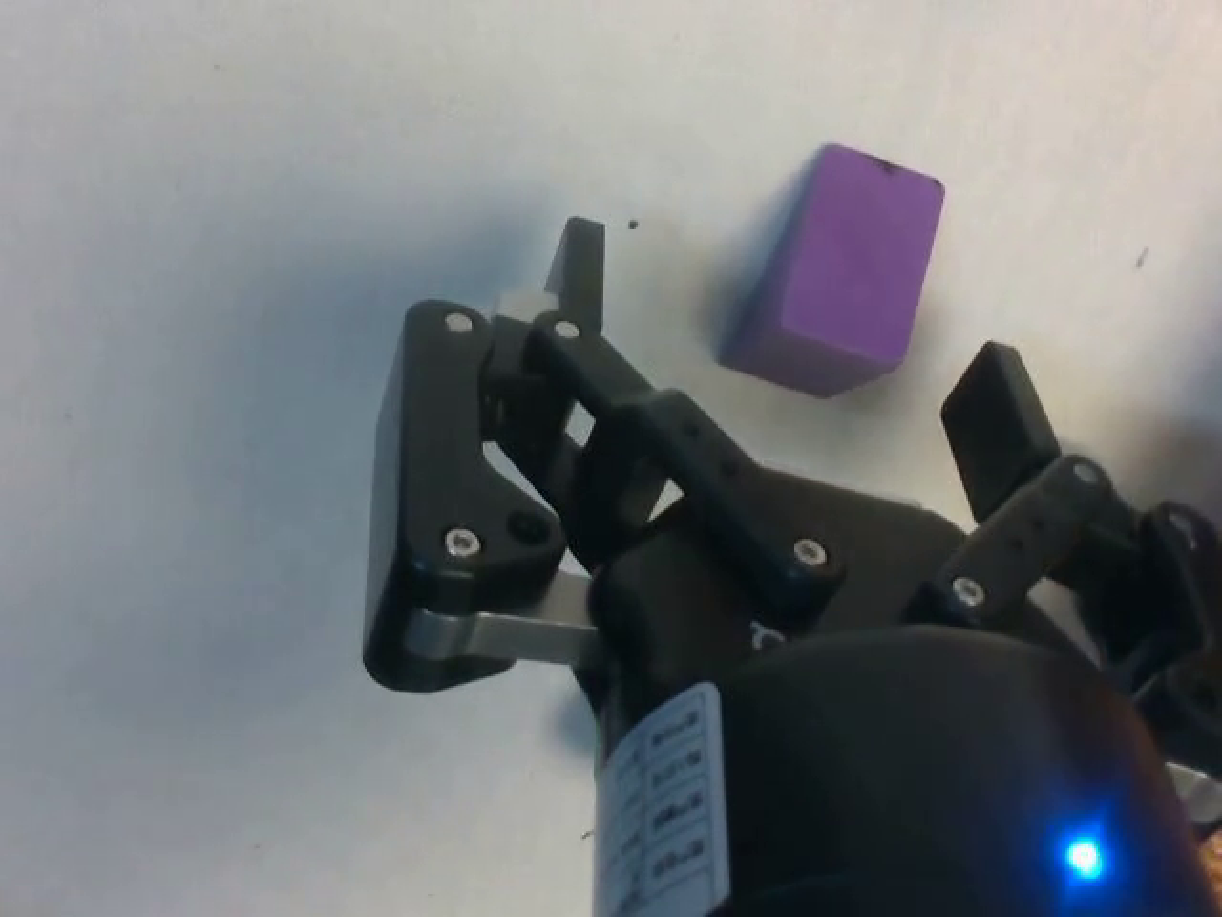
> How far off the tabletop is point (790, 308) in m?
0.030 m
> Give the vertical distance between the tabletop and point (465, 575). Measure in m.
0.137 m
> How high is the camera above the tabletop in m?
0.242 m
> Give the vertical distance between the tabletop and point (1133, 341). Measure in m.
0.000 m
